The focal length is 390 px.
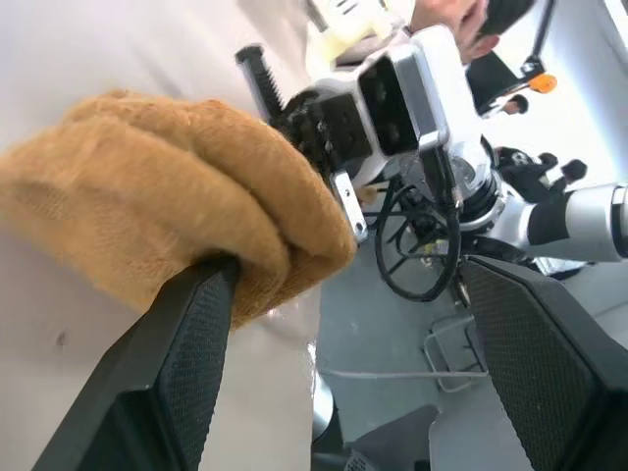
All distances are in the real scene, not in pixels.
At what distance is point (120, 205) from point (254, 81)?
6.23 inches

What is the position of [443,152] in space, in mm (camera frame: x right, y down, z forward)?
(68, -45, 201)

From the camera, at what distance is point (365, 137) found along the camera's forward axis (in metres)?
0.19

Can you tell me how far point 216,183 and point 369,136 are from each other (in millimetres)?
123

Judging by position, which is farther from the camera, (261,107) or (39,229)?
(261,107)

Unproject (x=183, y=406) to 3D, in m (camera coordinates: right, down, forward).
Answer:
(-0.022, 0.029, 0.065)

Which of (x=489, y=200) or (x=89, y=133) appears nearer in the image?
(x=89, y=133)

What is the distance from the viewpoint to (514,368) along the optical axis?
0.254 ft

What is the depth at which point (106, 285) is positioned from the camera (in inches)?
4.20

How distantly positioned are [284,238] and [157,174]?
0.120ft

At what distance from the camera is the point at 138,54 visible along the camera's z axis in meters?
0.20

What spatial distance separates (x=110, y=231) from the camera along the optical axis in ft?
0.30

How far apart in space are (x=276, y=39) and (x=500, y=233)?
0.32m

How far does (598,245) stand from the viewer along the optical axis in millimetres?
317

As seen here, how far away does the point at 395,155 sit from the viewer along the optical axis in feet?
0.65

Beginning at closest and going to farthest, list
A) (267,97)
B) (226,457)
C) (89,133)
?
(89,133) < (226,457) < (267,97)

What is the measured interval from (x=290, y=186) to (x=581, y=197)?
13.20 inches

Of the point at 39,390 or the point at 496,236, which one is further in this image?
the point at 496,236

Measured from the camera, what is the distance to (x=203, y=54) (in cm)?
25.6

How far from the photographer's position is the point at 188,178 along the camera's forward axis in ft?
0.27

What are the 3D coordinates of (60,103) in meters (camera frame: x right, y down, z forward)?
(-0.095, -0.051, 0.144)

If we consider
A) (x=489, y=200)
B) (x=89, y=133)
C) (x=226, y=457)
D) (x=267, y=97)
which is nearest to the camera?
(x=89, y=133)

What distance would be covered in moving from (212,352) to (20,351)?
0.06 metres
